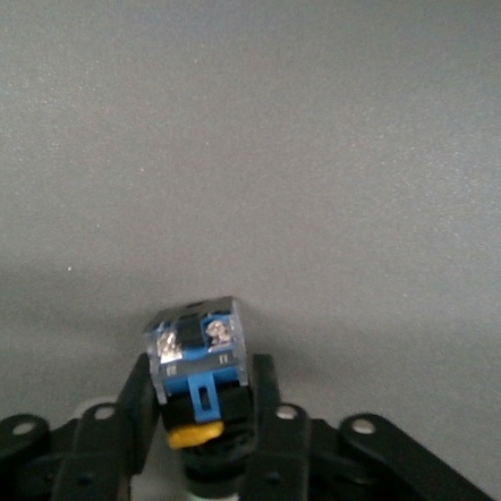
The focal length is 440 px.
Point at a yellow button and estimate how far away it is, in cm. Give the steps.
Location: (185, 435)
Endpoints: (167, 439), (222, 431)
Size in pixels = sqrt((222 - 167)**2 + (439 - 431)**2) = 56 px
True size ~ 1.8 cm
Depth = focal length * true size / size in pixels = 440 * 1.8 / 56 = 14.1 cm
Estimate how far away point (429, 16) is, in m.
0.173
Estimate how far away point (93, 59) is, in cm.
17.0
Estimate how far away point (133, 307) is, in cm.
17.1
